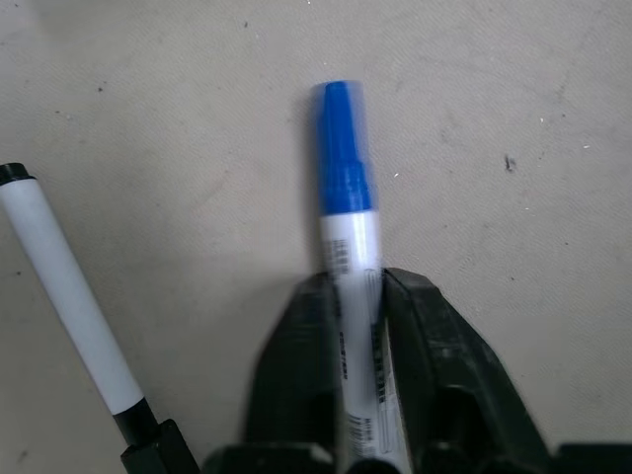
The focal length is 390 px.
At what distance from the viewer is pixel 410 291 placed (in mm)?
84

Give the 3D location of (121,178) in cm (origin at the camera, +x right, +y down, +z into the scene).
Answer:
(-5.4, -1.7, 10.7)

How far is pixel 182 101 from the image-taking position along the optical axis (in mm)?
105

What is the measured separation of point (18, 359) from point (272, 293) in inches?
3.00

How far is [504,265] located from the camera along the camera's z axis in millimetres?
116

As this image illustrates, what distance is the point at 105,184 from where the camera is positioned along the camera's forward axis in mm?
107

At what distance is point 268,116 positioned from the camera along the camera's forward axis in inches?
4.20

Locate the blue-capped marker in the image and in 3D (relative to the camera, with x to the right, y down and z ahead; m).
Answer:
[349, 237], at (0.008, 0.000, 0.096)

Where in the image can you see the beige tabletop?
(513,118)

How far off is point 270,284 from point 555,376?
93mm

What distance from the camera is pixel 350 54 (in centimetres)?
10.6

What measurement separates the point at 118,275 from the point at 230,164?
45 millimetres

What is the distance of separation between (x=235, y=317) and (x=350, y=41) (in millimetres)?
84

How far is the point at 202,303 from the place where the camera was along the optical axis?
0.113m

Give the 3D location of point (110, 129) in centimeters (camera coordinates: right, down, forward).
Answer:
(-5.7, -3.0, 10.6)

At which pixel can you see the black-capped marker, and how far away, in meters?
[68, 296], 0.106 meters

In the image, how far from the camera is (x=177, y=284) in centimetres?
11.2
